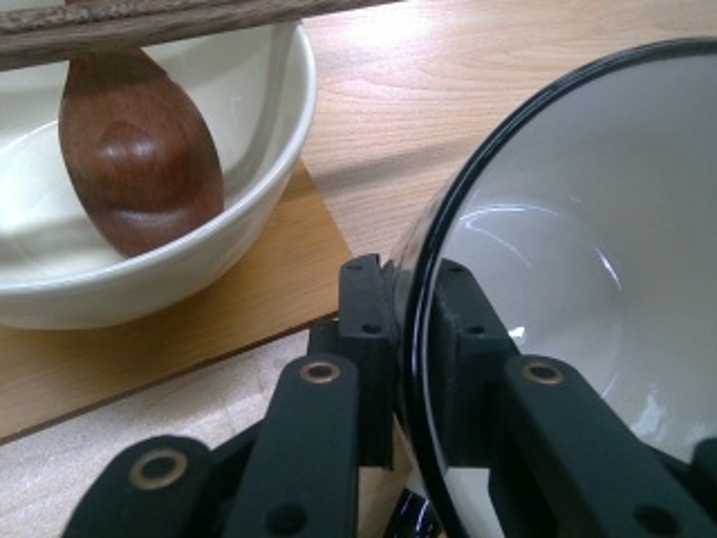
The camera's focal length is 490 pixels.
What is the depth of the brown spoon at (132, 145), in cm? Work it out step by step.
Actual size ≈ 4.0 cm
Endpoints: (67, 172), (202, 118)
Size in pixels = √((202 - 67)² + (172 - 118)²) = 145 px
Depth = focal length · actual size / size in pixels = 490 · 4.0 / 145 = 13.5 cm
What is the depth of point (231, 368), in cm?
15.4
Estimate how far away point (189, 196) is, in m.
0.143
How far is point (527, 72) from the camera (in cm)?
24.9
